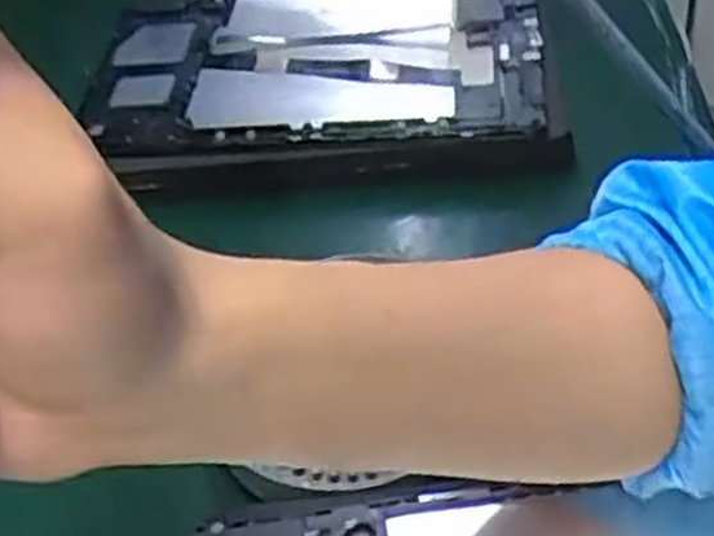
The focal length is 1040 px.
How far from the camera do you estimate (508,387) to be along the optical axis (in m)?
0.269

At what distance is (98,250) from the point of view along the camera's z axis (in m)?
0.177

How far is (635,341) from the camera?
0.959ft

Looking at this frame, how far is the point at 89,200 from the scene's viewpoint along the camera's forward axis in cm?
17.3

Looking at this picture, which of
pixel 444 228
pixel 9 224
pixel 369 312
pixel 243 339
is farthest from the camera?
pixel 444 228

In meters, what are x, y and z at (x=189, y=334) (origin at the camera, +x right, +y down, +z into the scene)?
(-0.034, 0.013, 0.214)

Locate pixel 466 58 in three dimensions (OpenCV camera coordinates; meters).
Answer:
(0.057, -0.108, 0.533)

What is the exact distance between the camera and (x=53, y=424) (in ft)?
0.675

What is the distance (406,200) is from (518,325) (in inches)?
9.30

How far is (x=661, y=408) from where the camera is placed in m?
0.300

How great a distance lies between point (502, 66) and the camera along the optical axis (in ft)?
1.714

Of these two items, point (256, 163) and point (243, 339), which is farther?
point (256, 163)

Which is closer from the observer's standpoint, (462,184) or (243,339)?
(243,339)

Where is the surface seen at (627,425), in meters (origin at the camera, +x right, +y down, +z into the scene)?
(0.077, 0.045, 0.297)

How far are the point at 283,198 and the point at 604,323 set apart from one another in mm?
247

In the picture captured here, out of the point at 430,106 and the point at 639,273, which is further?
the point at 430,106

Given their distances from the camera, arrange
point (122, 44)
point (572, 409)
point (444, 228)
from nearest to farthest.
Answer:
point (572, 409), point (444, 228), point (122, 44)

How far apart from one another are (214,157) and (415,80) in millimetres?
111

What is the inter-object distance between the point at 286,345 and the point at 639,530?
16.5 centimetres

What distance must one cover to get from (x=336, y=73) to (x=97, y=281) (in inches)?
15.00

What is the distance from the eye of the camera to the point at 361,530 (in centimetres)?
34.8

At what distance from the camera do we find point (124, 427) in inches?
8.41

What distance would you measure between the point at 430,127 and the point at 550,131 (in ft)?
0.188
